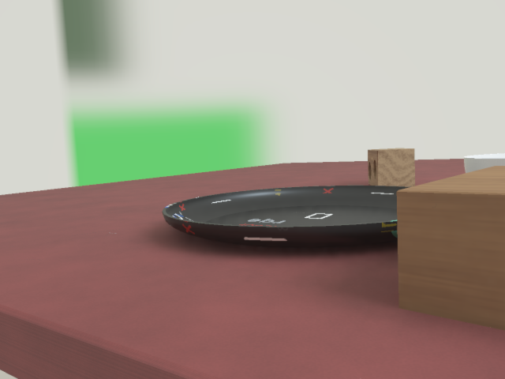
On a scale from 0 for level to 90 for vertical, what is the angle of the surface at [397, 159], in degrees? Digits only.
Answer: 90
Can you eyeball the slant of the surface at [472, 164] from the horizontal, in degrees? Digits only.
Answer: 86
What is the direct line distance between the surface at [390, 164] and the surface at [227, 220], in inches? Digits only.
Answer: 10
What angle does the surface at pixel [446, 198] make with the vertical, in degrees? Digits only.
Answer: 0
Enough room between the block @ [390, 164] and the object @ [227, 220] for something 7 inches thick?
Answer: No.
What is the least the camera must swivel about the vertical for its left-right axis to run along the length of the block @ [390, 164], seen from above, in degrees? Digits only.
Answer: 83
